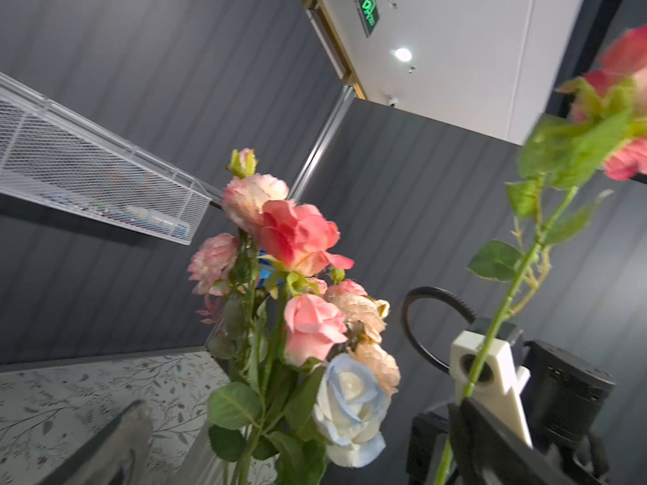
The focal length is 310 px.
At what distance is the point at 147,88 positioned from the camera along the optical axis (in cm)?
55.3

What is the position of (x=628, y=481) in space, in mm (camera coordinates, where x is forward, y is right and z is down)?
(615, 562, 414)

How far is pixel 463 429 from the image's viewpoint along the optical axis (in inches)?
3.62

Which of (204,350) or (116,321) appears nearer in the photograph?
(116,321)

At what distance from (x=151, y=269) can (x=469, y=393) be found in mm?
744

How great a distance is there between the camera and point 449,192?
2.735ft

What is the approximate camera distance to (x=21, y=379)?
0.54 meters

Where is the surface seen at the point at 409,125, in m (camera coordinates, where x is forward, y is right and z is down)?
(0.915, 0.245, -0.318)

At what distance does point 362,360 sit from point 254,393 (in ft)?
0.51

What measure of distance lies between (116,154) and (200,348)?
672 mm

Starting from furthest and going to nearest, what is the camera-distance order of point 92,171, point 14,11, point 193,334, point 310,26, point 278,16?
point 193,334 > point 310,26 > point 278,16 > point 92,171 > point 14,11

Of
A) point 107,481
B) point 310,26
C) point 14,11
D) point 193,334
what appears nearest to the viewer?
point 107,481

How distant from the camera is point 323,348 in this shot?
0.779 feet

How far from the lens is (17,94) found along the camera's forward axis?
1.339 ft

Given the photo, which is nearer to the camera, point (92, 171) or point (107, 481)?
point (107, 481)

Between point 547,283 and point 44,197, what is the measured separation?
0.95 meters

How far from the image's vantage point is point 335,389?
0.766 feet

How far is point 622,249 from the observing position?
680 millimetres

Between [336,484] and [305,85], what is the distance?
1.01 metres

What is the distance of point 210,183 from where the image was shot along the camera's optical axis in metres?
0.76

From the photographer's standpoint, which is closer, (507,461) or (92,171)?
(507,461)

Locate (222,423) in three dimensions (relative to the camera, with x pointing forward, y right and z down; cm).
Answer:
(22.7, -7.7, 12.7)

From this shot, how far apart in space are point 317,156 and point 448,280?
1.751 ft
